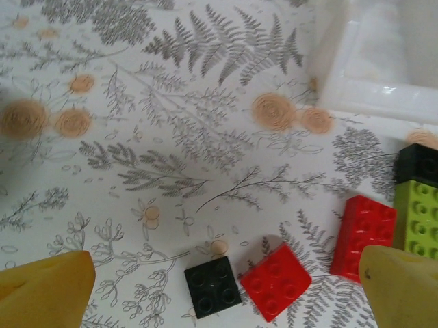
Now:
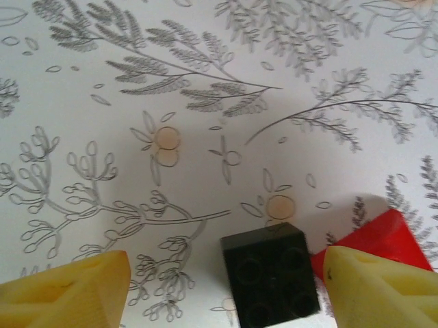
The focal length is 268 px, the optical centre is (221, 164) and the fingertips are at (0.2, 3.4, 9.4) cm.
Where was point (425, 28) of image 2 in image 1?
[287, 142]
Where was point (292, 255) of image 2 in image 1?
[221, 268]
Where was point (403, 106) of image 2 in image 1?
[282, 183]
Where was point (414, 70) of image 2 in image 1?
[285, 163]
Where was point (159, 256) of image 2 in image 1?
[149, 284]
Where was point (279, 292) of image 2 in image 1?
[215, 290]
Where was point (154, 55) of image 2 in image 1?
[143, 169]
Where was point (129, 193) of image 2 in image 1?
[130, 246]
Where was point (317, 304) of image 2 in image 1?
[237, 296]
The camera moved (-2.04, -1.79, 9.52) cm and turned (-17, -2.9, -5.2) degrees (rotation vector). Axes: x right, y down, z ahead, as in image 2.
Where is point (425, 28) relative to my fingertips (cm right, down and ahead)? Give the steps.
Match in image 1: (287, 142)
Lens distortion: small
Without the rotation = (287, 142) rotated by (17, 2.9, 5.2) degrees = (313, 64)
Disparity in x = 313 - 425 = -112 px
Pixels from centre = 313 - 221 = 92 px
Depth = (focal length * move right - pixels from centre * move ahead) / disparity = (268 * (-2.04) - 92 * 9.52) / (-112) = (-546.72 - 875.84) / (-112) = -1422.56 / (-112) = 12.7 cm
Right of the camera = (x - centre x) * depth / focal length = (425 - 221) * 12.7 / 268 = 9.7 cm
Down from the camera = (y - centre y) * depth / focal length = (28 - 164) * 12.7 / 268 = -6.4 cm
Offset = (right, down, depth) - fingertips = (9.7, -6.4, 12.7) - (0.2, 3.4, 9.4) = (9.5, -9.8, 3.3) cm
Between the fingers? no
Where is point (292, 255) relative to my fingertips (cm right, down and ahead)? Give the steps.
Match in image 1: (221, 268)
Lens distortion: small
Without the rotation = (221, 268) rotated by (17, 2.9, 5.2) degrees = (229, 184)
Disparity in y = 184 - 255 = -71 px
Pixels from centre = 184 - 164 = 20 px
Depth = (focal length * move down - pixels from centre * move ahead) / disparity = (268 * (-1.79) - 20 * 9.52) / (-71) = (-479.72 - 190.4) / (-71) = -670.12 / (-71) = 9.4 cm
Right of the camera = (x - centre x) * depth / focal length = (292 - 221) * 9.4 / 268 = 2.5 cm
Down from the camera = (y - centre y) * depth / focal length = (255 - 164) * 9.4 / 268 = 3.2 cm
Offset = (right, down, depth) - fingertips = (2.5, 3.2, 9.4) - (0.2, 3.4, 9.4) = (2.3, -0.2, 0.0) cm
Between the fingers? maybe
